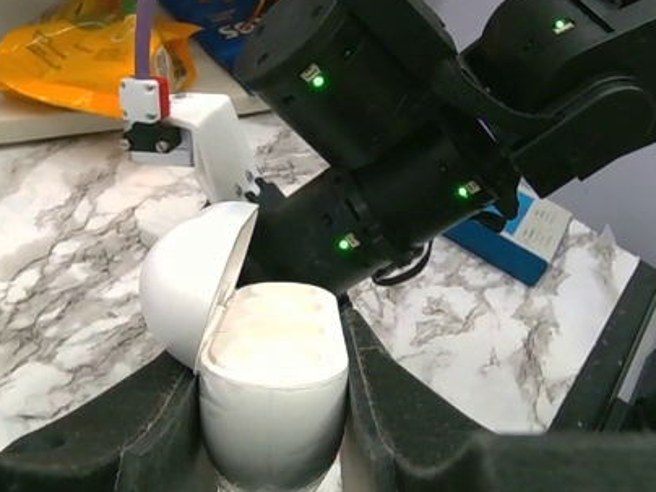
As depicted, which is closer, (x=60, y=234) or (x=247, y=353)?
(x=247, y=353)

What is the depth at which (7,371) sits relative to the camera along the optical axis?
0.373 m

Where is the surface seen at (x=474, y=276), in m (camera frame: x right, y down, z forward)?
(0.135, 0.028, 0.590)

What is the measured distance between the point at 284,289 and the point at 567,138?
160mm

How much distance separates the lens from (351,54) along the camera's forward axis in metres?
0.235

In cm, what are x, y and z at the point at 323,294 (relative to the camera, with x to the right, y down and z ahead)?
(-0.1, 1.0, 12.9)

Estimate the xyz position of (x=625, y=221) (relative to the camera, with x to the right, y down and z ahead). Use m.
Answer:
(0.352, -0.029, 0.759)

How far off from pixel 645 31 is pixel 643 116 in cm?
3.0

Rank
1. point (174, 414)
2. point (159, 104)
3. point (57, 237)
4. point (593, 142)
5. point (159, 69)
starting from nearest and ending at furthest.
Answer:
1. point (174, 414)
2. point (593, 142)
3. point (159, 104)
4. point (57, 237)
5. point (159, 69)

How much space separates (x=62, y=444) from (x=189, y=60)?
59.7 centimetres

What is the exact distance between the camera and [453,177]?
0.270m

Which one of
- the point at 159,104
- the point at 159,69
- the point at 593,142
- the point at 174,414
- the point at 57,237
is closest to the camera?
the point at 174,414

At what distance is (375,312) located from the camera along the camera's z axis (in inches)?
20.17

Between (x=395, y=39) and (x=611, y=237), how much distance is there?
627 mm

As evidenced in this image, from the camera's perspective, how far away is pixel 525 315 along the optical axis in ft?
1.867

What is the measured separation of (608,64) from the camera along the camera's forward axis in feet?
0.783

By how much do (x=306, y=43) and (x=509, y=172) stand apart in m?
0.111

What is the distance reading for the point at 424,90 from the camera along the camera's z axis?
253 mm

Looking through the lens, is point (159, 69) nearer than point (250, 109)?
Yes

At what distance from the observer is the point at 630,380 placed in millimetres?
545

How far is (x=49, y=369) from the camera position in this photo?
38.3cm

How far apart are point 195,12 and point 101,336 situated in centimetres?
47.1

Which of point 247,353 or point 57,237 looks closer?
point 247,353
